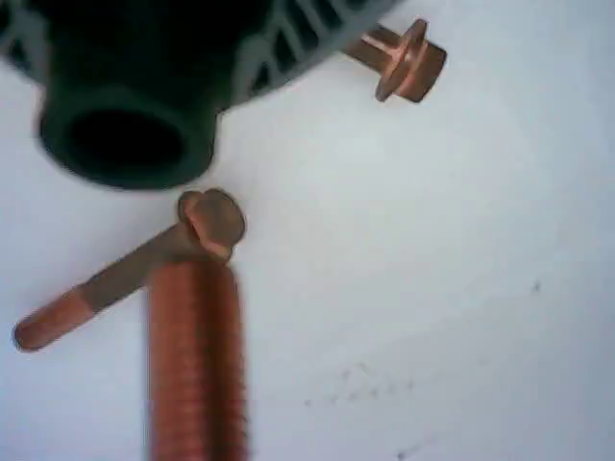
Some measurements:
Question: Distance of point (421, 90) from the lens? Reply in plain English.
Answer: Point (421, 90) sits 10.3 centimeters from the camera.

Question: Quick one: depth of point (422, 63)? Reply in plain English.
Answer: The camera is separated from point (422, 63) by 10.0 centimeters.

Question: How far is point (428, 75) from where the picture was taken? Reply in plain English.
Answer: Looking through the camera, point (428, 75) is about 10.1 centimeters away.

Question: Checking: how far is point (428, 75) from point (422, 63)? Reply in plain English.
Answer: The Euclidean distance from point (428, 75) to point (422, 63) measures 0.3 centimeters.

